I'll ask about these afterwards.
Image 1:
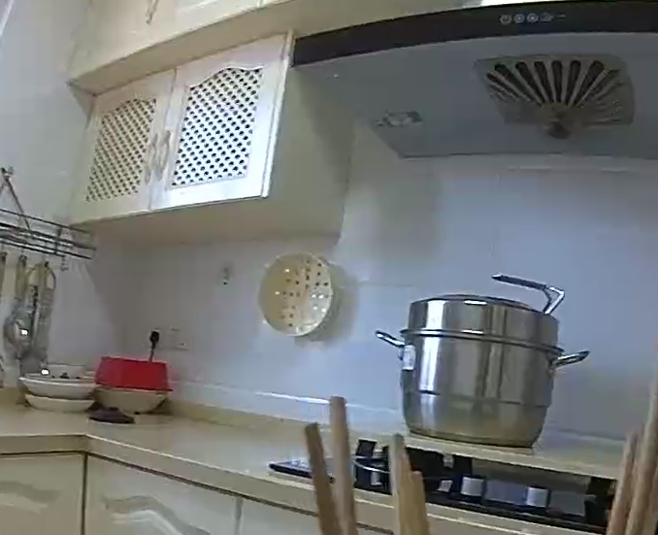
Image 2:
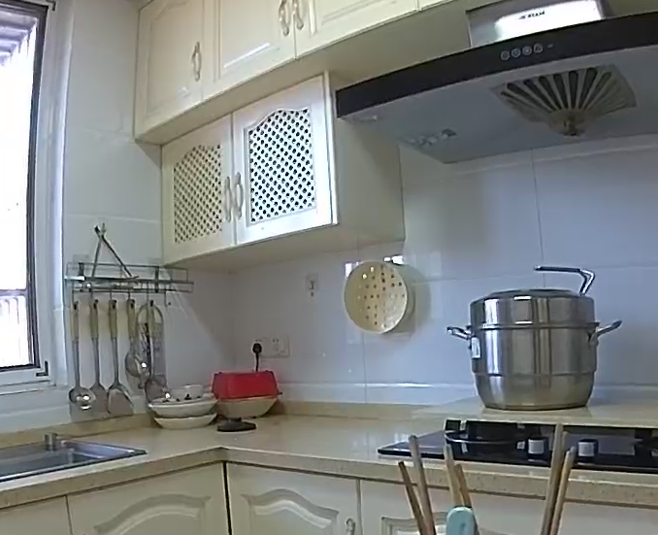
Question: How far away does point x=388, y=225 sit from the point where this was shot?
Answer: ~170.6 cm.

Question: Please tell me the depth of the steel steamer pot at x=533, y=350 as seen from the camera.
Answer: ~113.2 cm.

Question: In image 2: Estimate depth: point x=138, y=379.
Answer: ~182.1 cm.

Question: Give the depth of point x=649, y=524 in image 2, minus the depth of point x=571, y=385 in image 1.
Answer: -41.1 cm.

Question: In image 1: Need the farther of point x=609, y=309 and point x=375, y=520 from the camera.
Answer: Point x=609, y=309.

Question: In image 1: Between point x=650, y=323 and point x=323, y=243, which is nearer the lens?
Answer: Point x=650, y=323.

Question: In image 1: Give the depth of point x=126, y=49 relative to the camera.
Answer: ~153.0 cm.

